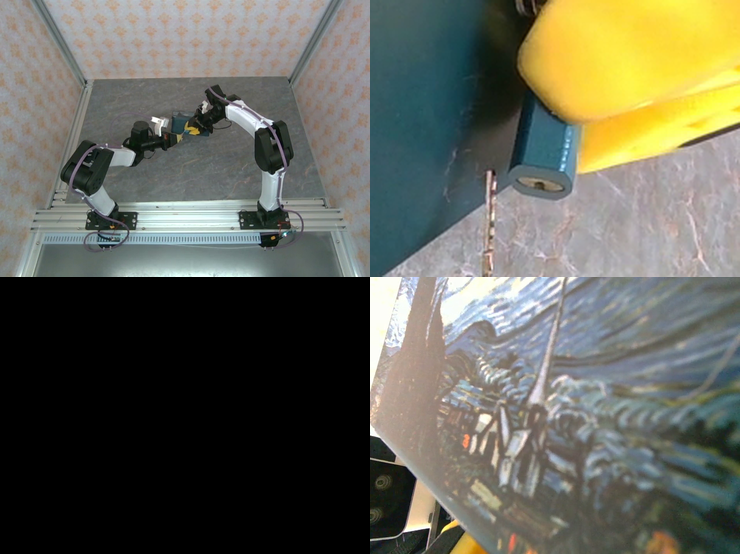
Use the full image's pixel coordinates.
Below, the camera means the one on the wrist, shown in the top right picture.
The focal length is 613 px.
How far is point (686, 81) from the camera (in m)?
0.09
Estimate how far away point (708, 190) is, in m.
0.43
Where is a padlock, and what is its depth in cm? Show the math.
Position in the image: (543, 161)
Opposite edges: (536, 195), (554, 116)
Span in pixels = √((554 − 536)² + (195 − 116)²) = 81 px
Physical span ≈ 1.3 cm
Depth = focal length × physical span / span in pixels = 613 × 1.3 / 81 = 9.8 cm
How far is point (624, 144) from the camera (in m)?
0.10
